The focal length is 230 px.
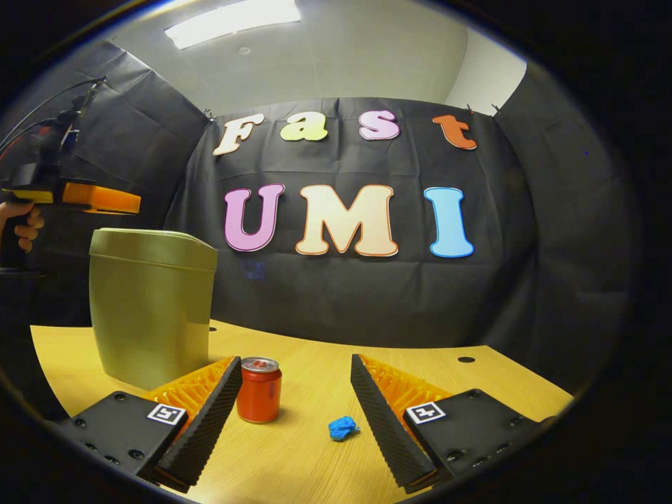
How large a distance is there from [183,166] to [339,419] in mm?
1533

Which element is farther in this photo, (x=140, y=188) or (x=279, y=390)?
(x=140, y=188)

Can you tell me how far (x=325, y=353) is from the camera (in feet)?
1.971

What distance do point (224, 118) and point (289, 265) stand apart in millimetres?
1368

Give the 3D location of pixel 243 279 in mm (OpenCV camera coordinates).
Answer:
(-395, 135, 894)

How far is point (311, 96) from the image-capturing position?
117.9 cm

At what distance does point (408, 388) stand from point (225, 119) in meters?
1.813

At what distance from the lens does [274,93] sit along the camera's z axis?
4.127 ft

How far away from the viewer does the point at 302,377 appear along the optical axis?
16.02 inches

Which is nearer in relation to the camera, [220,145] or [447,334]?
[447,334]

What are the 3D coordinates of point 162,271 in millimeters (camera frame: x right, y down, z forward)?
(-239, 30, 242)

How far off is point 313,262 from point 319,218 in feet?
0.656

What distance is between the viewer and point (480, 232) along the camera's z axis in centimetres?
72.6

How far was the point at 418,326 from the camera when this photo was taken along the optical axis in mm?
710

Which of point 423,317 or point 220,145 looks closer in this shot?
point 423,317

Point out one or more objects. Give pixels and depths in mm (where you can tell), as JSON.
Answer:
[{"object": "pale green bin", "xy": [151, 315], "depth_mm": 225}, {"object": "red pop can", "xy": [259, 390], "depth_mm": 216}, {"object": "small blue crumpled paper", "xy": [343, 428]}, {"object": "wooden table", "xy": [305, 448]}]

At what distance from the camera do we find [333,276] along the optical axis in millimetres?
813

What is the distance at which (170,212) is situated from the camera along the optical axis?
1.029 meters
